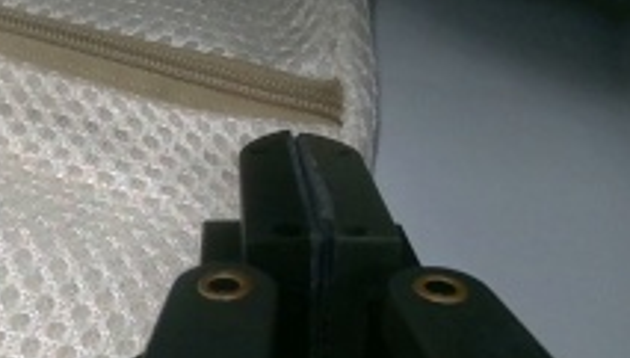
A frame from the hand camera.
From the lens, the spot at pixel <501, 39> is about 14.5 centimetres away.
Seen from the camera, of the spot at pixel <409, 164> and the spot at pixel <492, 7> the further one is the spot at pixel <492, 7>.
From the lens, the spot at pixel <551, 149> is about 13.1 centimetres away.
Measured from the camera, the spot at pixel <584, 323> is 11.3 centimetres away.
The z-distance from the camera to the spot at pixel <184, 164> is 11.2 centimetres.
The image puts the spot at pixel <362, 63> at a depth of 13.1 centimetres.
